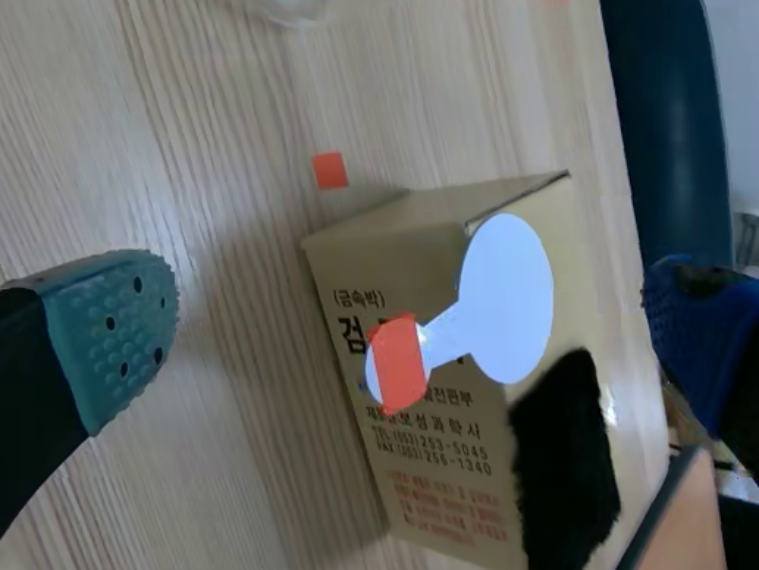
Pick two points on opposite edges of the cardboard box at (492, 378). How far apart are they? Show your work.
Real size ~ 13.3 cm
Opposite edges: (357, 420), (603, 344)
Size in pixels = sqrt((603 - 357)**2 + (420 - 344)**2) = 257 px
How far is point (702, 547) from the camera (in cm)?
76.4
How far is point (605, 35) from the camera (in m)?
0.592
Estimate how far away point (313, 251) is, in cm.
27.6
